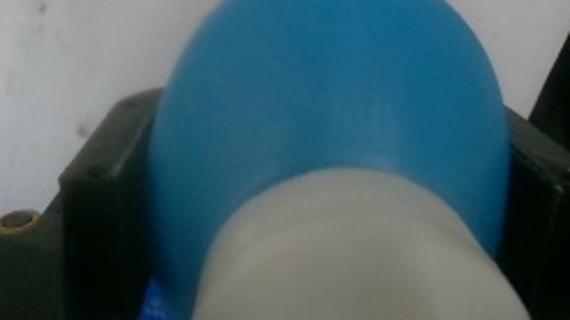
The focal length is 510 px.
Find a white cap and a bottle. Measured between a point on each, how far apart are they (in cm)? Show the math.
White cap: pixel (355, 295), depth ≈ 4.9 cm
Bottle: pixel (327, 144), depth ≈ 7.1 cm
Offset across the image ≈ 1.3 cm
Depth offset = 7.1 - 4.9 = 2.2 cm
Distance = sqrt(offset across the image^2 + depth offset^2) = sqrt(1.3^2 + 2.2^2) = 2.6 cm
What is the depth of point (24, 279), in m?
0.061
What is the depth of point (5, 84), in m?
0.299
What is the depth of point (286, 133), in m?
0.072
